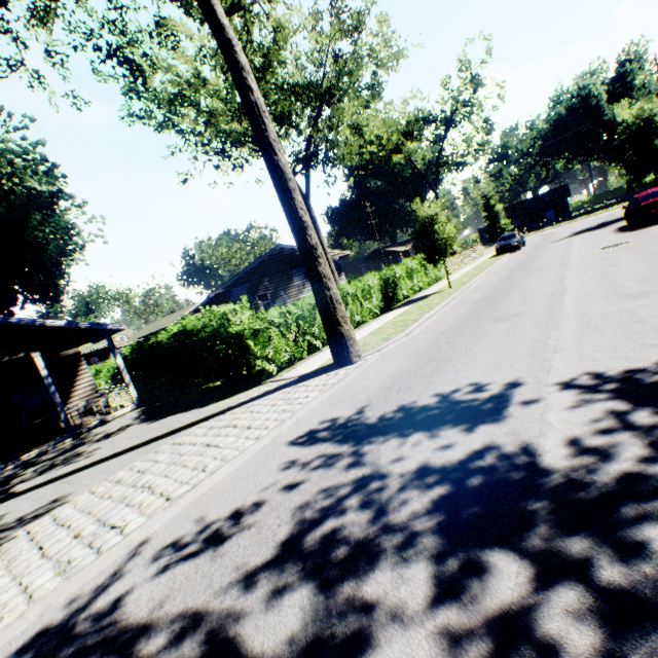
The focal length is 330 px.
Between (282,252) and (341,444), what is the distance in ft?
76.1

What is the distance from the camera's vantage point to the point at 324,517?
3.67 meters

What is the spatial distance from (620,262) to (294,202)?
432 inches

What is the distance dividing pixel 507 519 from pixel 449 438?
4.88 ft

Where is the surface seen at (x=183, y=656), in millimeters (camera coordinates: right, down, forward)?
(-1162, 2615, 2627)

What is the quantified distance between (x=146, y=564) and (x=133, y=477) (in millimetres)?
3332

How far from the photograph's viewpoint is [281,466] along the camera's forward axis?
16.8 feet

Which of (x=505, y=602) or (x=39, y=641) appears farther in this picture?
(x=39, y=641)

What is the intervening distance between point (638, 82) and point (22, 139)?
8076cm

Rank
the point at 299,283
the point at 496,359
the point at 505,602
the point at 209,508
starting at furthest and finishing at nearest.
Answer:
the point at 299,283
the point at 496,359
the point at 209,508
the point at 505,602

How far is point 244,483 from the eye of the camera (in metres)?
4.98

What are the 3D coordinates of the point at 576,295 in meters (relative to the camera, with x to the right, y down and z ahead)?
(6.73, -0.91, 8.95)

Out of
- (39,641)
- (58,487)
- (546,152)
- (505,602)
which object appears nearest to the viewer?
(505,602)

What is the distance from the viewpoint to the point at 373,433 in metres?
5.16

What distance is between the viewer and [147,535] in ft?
14.7

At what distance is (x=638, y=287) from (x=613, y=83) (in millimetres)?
71806

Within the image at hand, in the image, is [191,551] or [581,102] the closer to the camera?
[191,551]

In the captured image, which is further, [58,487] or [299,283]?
[299,283]

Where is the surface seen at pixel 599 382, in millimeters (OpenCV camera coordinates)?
(3657, 729, 4441)

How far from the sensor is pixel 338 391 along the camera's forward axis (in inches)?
302

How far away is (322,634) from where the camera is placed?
8.00ft

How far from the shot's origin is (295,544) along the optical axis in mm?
3418

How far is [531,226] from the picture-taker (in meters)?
52.4
